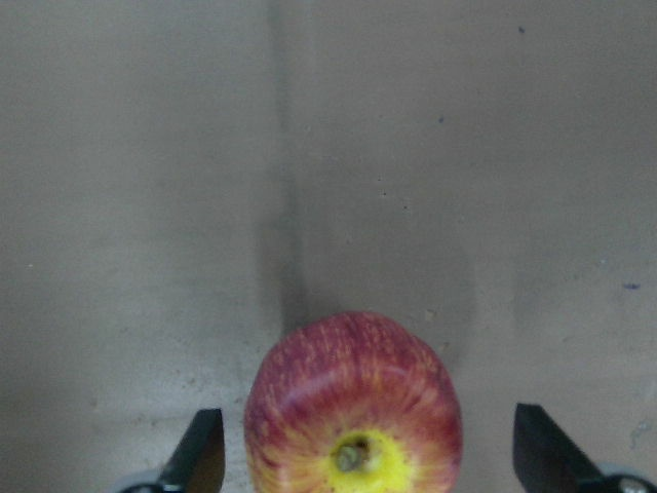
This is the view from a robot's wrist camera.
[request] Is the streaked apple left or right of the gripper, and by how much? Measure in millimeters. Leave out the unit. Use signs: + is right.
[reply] -6
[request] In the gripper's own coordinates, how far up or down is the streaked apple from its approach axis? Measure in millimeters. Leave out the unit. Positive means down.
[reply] -18
